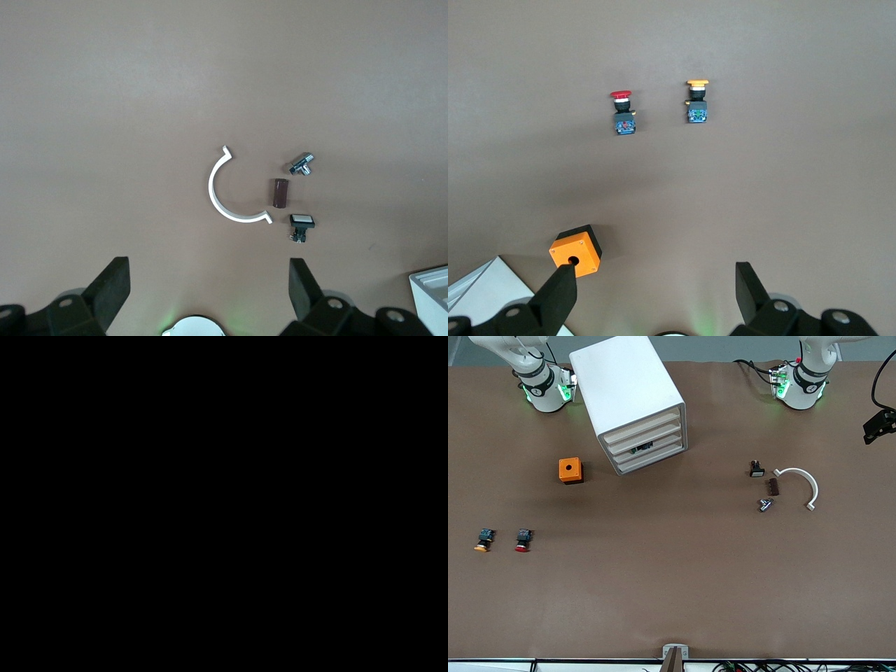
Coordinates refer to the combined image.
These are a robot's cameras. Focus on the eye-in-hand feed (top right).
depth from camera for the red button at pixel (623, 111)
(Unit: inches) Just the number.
19.3
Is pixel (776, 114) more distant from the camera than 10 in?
Yes.
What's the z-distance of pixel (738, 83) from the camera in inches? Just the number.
20.2
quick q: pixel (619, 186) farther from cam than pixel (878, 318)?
No.
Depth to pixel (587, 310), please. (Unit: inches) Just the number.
25.1
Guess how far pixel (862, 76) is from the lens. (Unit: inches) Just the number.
20.8
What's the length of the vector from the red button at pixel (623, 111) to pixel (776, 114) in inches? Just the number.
11.8
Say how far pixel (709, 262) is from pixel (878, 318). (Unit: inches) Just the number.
20.1
